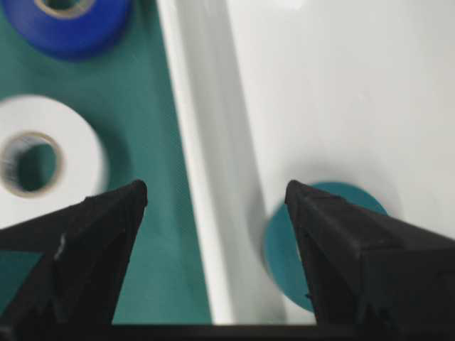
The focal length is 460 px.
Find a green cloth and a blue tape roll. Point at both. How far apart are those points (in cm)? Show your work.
Green cloth: pixel (119, 89), depth: about 27.9 cm
Blue tape roll: pixel (73, 33), depth: about 26.3 cm
Difference across the image: about 3.6 cm
Depth difference = 27.9 - 26.3 = 1.6 cm
Straight-line distance = sqrt(difference across the image^2 + depth difference^2) = sqrt(3.6^2 + 1.6^2) = 3.9 cm
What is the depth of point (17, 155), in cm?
26.6
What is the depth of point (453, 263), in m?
0.084
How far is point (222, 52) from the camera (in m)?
0.283
